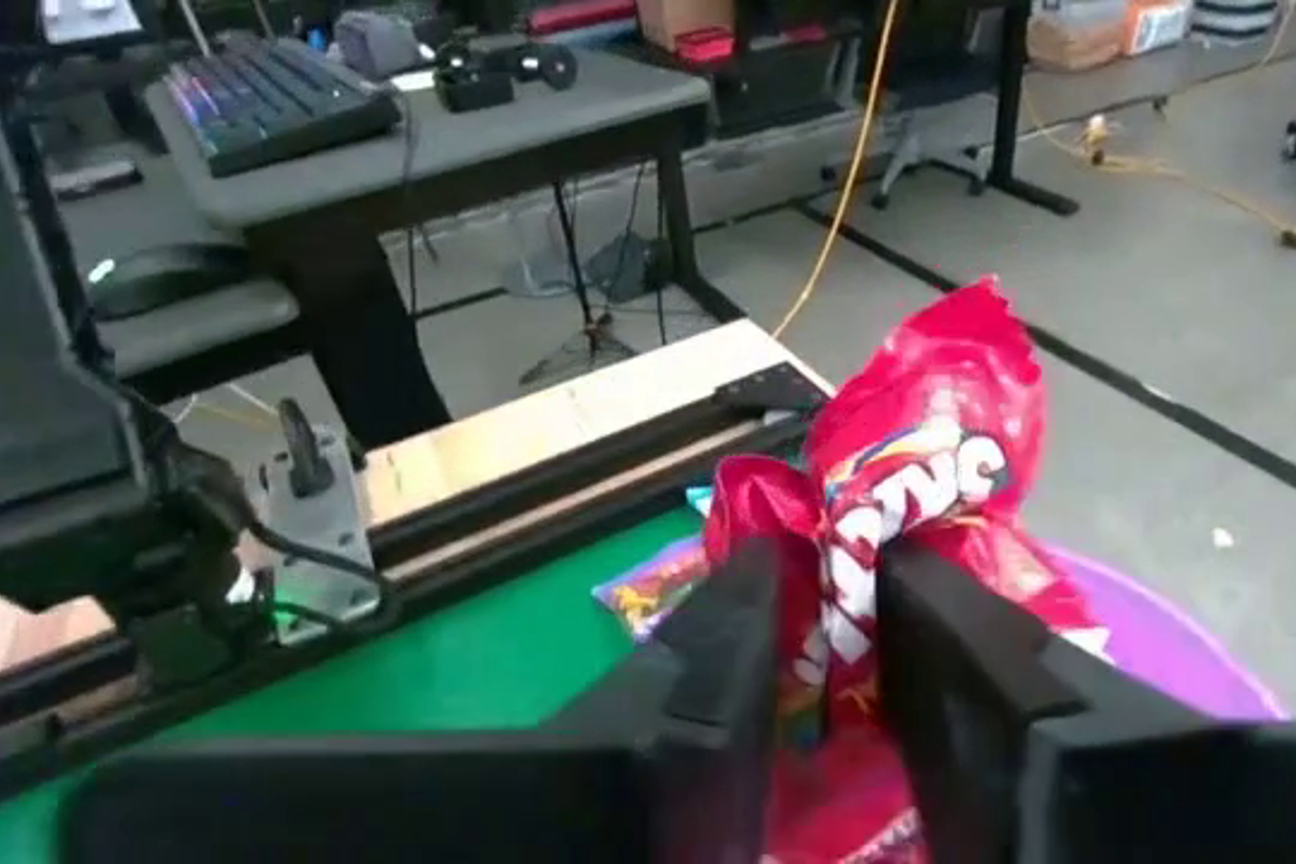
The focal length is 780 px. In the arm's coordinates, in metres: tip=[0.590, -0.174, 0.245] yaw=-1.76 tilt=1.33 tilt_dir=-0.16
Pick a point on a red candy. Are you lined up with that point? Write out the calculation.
Red candy: at (925, 490)
Spot straight below the gripper: (838, 570)
Error right in the image: about 0.011 m
Error up in the image: about -0.001 m
Image right, in the arm's axes = (cos(yaw), sin(yaw)) = (cos(-1.76), sin(-1.76)) = (-0.188, -0.982)
Image up, in the arm's axes = (-sin(yaw), cos(yaw)) = (0.982, -0.188)
Move = error right * image right + error up * image up = 0.011 * (-0.188, -0.982) + (-0.001) * (0.982, -0.188) = (-0.003, -0.011) m
New position = tip + move = (0.590, -0.174) + (-0.003, -0.011) = (0.587, -0.185) m
Distance to move = sqrt((-0.003)^2 + (-0.011)^2) = 0.011 m
Lined up (within 0.02 m)? 0.011 < 0.02, so yes
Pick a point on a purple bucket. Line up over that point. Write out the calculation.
Purple bucket: at (1184, 654)
Spot straight below the gripper: (838, 570)
Error right in the image: about 0.101 m
Error up in the image: about 0.072 m (measured parallel to the ground, though from here the point appears below the landing spot)
Image right, in the arm's axes = (cos(yaw), sin(yaw)) = (cos(-1.76), sin(-1.76)) = (-0.188, -0.982)
Image up, in the arm's axes = (-sin(yaw), cos(yaw)) = (0.982, -0.188)
Move = error right * image right + error up * image up = 0.101 * (-0.188, -0.982) + 0.072 * (0.982, -0.188) = (0.052, -0.113) m
New position = tip + move = (0.590, -0.174) + (0.052, -0.113) = (0.642, -0.287) m
Distance to move = sqrt(0.052^2 + (-0.113)^2) = 0.124 m
Already lined up (within 0.02 m)? 0.124 >= 0.02, so no
